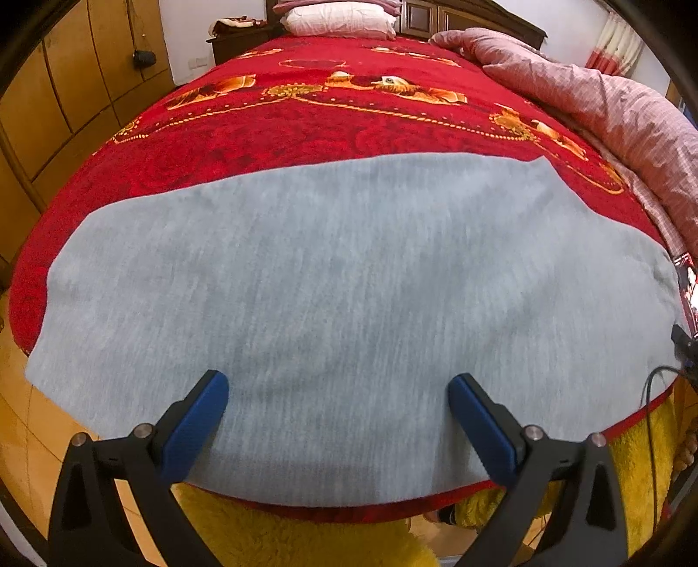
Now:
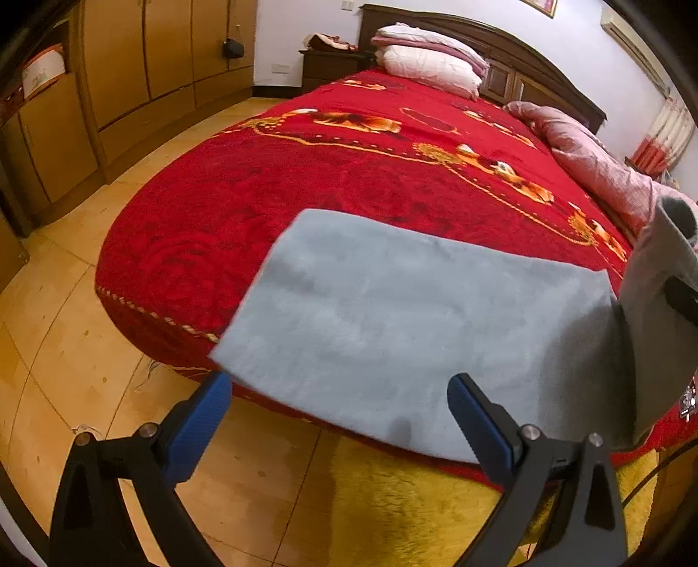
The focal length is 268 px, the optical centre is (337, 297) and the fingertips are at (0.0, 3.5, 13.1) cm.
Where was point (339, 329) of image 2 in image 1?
[91, 331]
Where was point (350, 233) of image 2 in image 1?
[110, 223]
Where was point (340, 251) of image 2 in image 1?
[98, 246]
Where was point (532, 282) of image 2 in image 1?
[371, 193]
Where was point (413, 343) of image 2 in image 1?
[147, 336]
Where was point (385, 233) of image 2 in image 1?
[145, 206]
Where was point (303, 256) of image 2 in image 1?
[70, 265]
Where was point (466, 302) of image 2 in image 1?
[221, 258]
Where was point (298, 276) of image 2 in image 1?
[66, 287]
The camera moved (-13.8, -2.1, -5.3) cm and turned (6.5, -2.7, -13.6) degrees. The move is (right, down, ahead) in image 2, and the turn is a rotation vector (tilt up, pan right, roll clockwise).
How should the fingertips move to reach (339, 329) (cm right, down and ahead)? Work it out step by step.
Same point in image 1: (91, 331)
Lens distortion: too large to triangulate
Estimated depth ≈ 15.9 cm
Right of the camera = (x − centre x) × depth ÷ focal length = (339 − 337) × 15.9 ÷ 268 = 0.1 cm
Down from the camera = (y − centre y) × depth ÷ focal length = (329 − 297) × 15.9 ÷ 268 = 1.9 cm
From the fingertips = (right, down, depth) − fingertips = (0.1, 1.9, 15.9) − (0.0, 3.5, 13.1) = (0.1, -1.6, 2.8) cm
Between the fingers? no
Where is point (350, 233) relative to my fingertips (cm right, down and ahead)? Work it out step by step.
Same point in image 1: (110, 223)
Lens distortion: too large to triangulate
Estimated depth ≈ 19.0 cm
Right of the camera ≈ 0.9 cm
Down from the camera ≈ -4.7 cm
From the fingertips = (right, down, depth) − fingertips = (0.9, -4.7, 19.0) − (0.0, 3.5, 13.1) = (0.9, -8.2, 5.9) cm
Between the fingers? no
